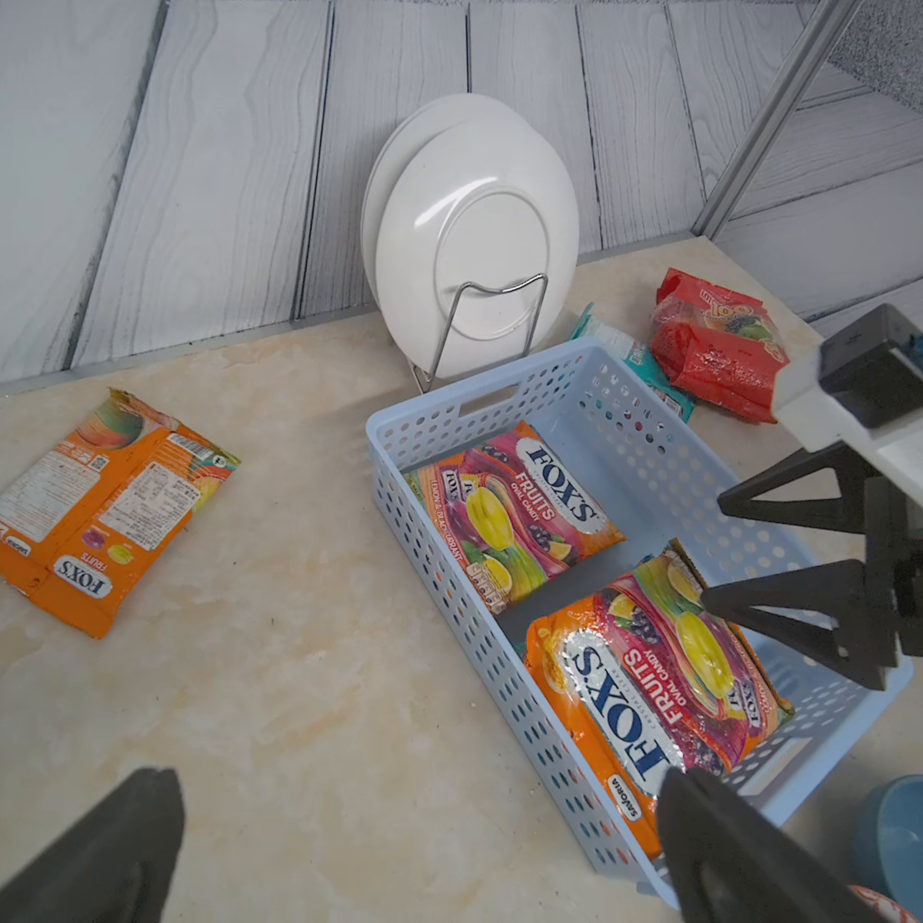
Q: Quick check: fingertips to the light blue basket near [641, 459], along the approach axis, how far? Use a full sentence.
A: Counting only the direction the gripper points, the light blue basket is ahead of the jaw tips by 0.370 meters.
Q: What is the projected distance from the fingertips to the orange candy bag near [81, 524] along the approach direction? Use a full sentence.
A: The remaining forward travel before the fingers are even with the orange candy bag near [81, 524] is 0.262 meters.
Q: Is the orange candy bag near [81, 524] leftward or rightward of the gripper? Use a full sentence.
A: Relative to the gripper, the orange candy bag near [81, 524] is on the left.
Q: Is the light blue basket left or right of the gripper, and by how much? Use a full sentence.
A: Relative to the jaws, the side-to-side position of the light blue basket is 0.218 meters to the right.
